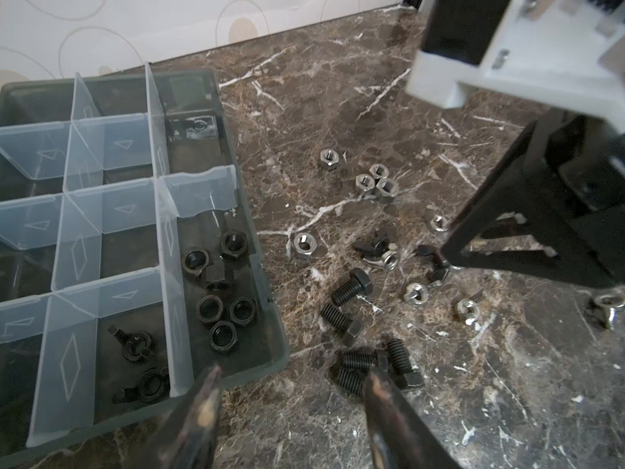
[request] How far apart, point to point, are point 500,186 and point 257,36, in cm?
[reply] ~48.9 centimeters
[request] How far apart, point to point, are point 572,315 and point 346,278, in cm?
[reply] ~22.0 centimeters
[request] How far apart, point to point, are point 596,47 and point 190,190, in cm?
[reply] ~24.1 centimeters
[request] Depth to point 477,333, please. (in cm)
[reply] ~24.6 centimeters
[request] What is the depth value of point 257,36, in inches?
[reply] ~18.2 inches
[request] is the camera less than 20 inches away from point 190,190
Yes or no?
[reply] Yes
